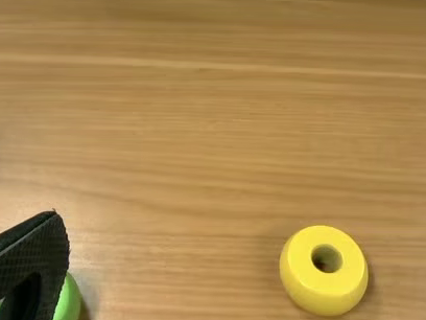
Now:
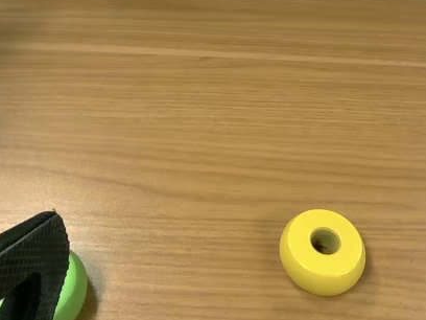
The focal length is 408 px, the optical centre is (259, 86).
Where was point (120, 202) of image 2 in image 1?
[116, 218]
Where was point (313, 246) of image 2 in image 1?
[314, 263]
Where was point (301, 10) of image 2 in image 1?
[300, 22]
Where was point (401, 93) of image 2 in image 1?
[402, 105]
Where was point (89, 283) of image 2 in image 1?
[82, 303]
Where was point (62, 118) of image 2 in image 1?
[58, 131]
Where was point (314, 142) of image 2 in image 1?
[315, 156]
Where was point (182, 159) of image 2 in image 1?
[179, 173]
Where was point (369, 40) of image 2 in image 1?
[369, 51]
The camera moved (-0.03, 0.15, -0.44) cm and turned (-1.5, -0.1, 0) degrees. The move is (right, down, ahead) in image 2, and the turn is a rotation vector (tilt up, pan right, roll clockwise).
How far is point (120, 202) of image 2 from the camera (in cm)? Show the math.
Match in image 1: (116, 218)
Lens distortion: small
Corrected for the turn = (116, 218) rotated by (1.5, 0.1, 0) degrees = (118, 206)
Shift in y = 206 - 202 = 4 px, too small to triangulate
Depth ~ 26.5 cm
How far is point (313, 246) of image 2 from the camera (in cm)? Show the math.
Match in image 1: (314, 263)
Lens distortion: small
Corrected for the turn = (314, 263) rotated by (1.5, 0.1, 0) degrees = (314, 250)
Shift in y = 250 - 246 = 4 px, too small to triangulate
Depth ~ 23.6 cm
